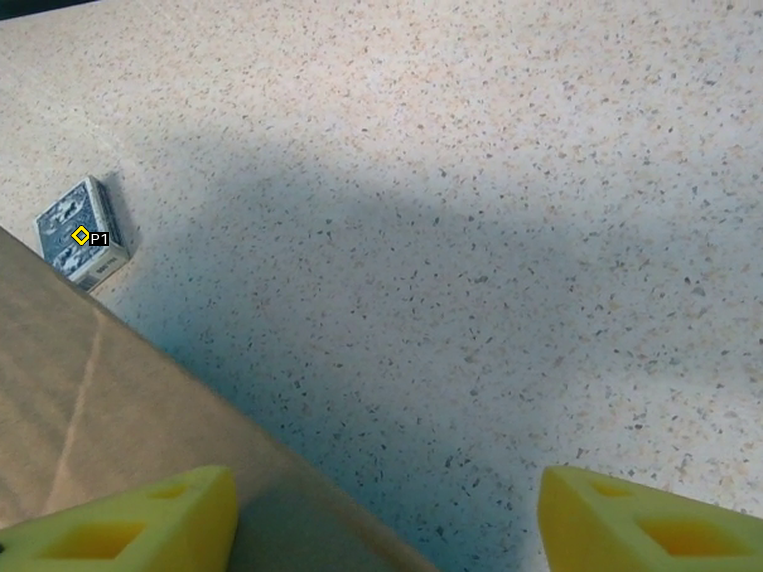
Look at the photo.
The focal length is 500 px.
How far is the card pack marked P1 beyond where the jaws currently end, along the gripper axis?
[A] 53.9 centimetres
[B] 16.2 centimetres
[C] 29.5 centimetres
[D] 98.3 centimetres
C
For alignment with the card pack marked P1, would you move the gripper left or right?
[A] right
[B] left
B
